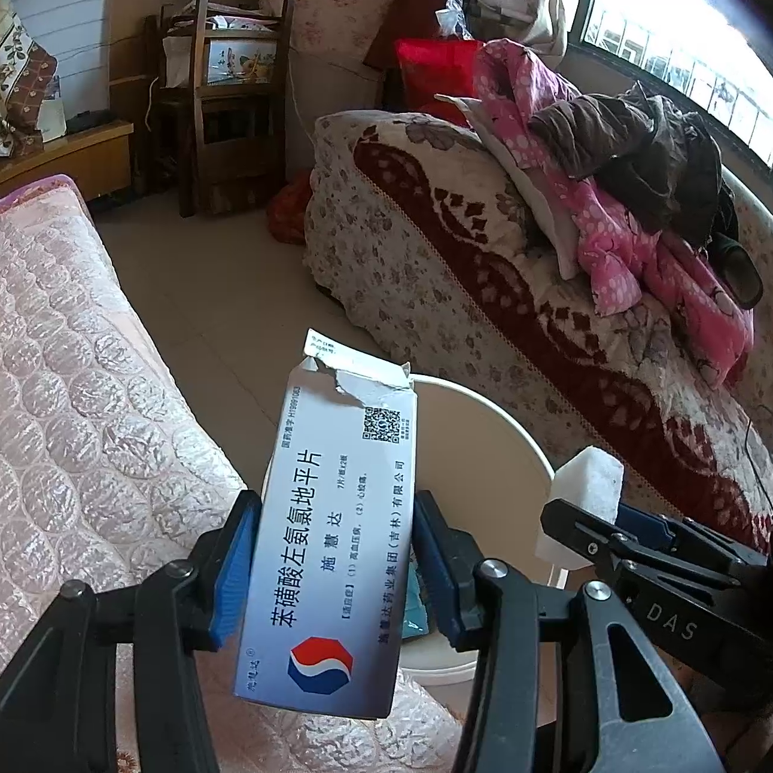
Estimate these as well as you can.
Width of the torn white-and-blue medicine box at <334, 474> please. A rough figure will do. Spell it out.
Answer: Four centimetres.
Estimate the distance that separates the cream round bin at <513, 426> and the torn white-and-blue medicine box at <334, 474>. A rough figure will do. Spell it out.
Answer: Twenty-seven centimetres.
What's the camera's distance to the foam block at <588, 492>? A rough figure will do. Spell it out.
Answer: Fifteen centimetres.
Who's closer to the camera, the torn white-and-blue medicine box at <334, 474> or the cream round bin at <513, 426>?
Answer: The torn white-and-blue medicine box.
